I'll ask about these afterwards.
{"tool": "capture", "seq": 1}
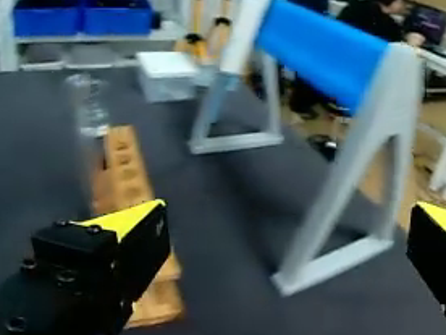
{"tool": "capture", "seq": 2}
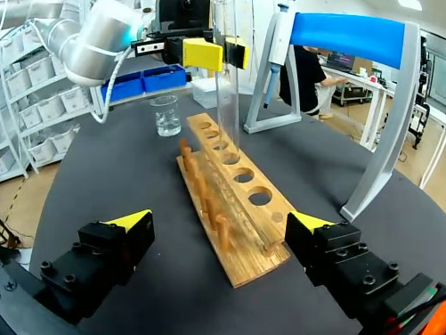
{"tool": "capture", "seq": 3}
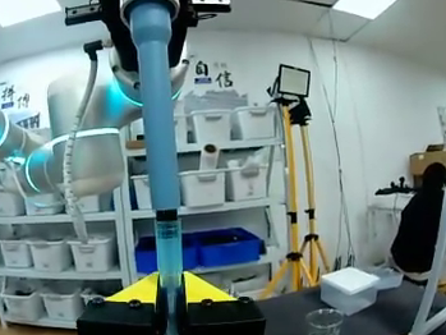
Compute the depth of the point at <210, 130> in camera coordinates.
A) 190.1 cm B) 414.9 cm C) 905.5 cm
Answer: A) 190.1 cm
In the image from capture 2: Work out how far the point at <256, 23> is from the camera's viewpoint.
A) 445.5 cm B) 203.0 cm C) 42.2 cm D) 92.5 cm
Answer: B) 203.0 cm
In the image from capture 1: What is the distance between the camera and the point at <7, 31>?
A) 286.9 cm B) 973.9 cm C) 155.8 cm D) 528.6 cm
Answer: C) 155.8 cm
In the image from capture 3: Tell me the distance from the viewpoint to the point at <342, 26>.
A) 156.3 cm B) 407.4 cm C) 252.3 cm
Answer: C) 252.3 cm
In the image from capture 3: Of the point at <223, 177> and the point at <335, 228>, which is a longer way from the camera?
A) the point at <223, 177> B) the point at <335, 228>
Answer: B) the point at <335, 228>
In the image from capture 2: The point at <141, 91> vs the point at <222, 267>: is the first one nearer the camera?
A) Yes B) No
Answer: B) No
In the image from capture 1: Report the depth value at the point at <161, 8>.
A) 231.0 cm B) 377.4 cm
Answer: A) 231.0 cm
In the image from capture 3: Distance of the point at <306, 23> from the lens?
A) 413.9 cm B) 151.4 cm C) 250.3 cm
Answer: C) 250.3 cm
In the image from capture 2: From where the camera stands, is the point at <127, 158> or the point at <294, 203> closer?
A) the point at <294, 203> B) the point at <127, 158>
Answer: A) the point at <294, 203>
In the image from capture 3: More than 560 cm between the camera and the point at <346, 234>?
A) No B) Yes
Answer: A) No
